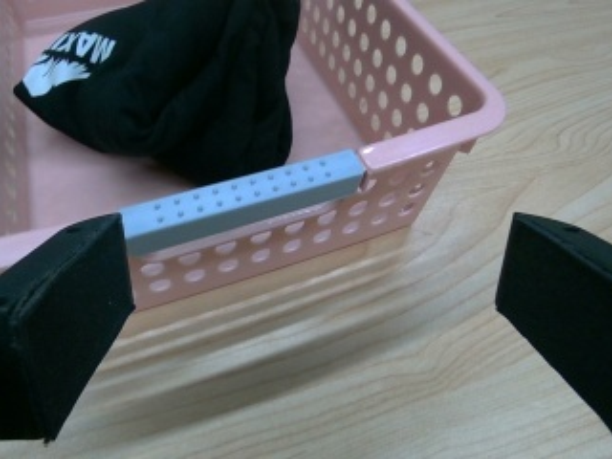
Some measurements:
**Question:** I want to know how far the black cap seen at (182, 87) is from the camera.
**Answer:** 17.6 cm

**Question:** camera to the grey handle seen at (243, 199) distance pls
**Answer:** 12.5 cm

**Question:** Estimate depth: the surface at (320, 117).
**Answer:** 26.8 cm

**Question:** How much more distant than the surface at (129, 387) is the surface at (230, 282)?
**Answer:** 2.6 cm

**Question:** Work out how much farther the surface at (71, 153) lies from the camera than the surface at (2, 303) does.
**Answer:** 17.6 cm

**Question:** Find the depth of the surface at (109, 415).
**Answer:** 16.3 cm

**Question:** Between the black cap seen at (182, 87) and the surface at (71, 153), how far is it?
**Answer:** 10.5 cm

